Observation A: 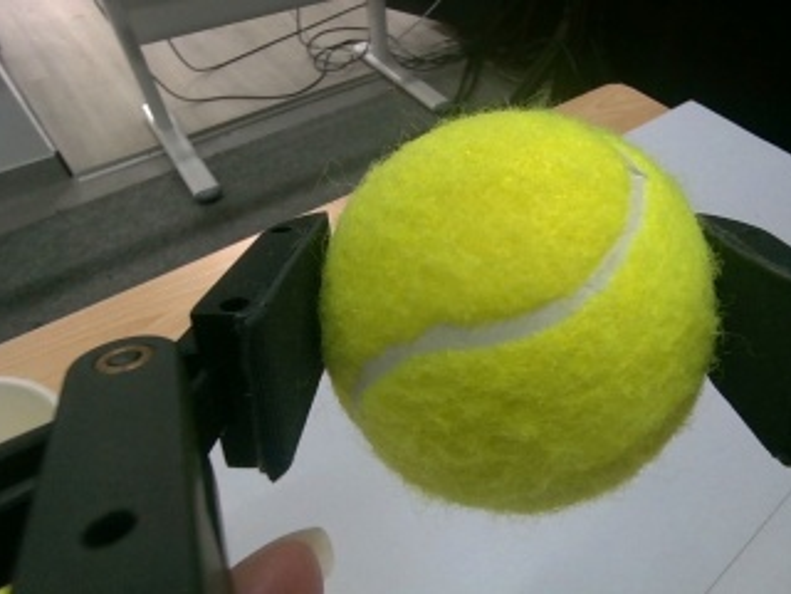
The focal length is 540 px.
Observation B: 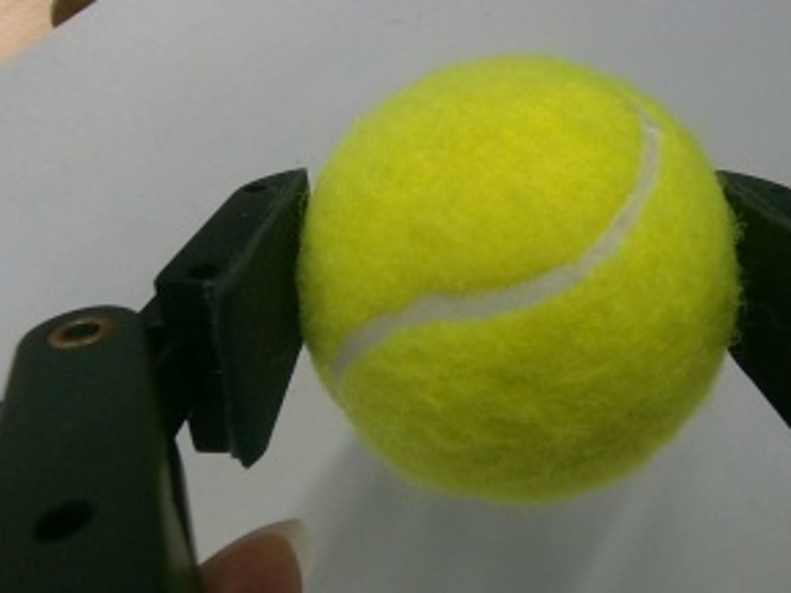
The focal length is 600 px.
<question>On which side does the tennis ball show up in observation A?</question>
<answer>right</answer>
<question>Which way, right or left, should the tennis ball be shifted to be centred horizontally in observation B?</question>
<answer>left</answer>
